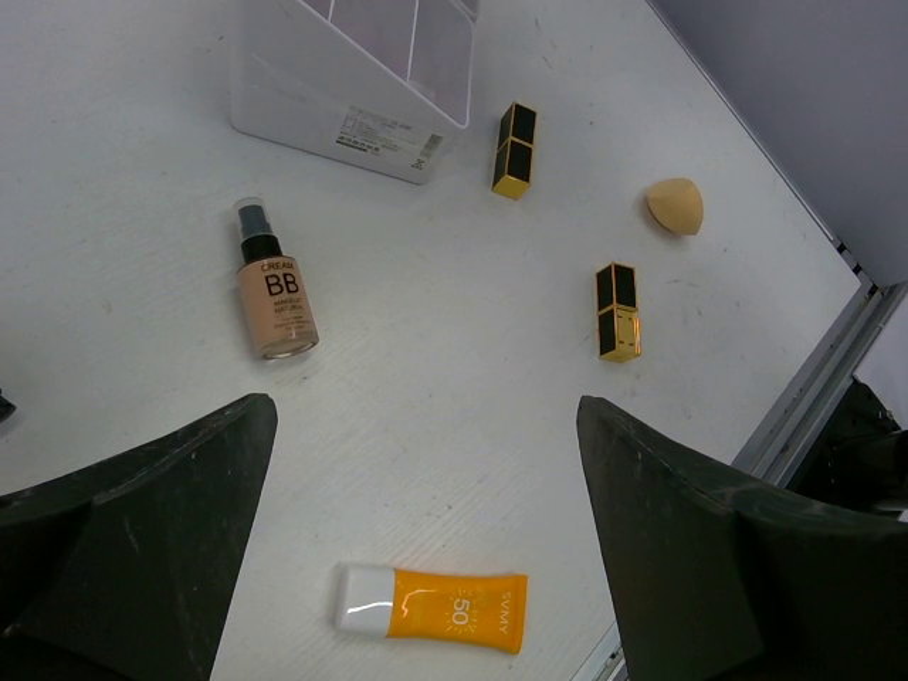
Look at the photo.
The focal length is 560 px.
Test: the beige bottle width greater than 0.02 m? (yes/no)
Yes
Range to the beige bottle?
0.311 m
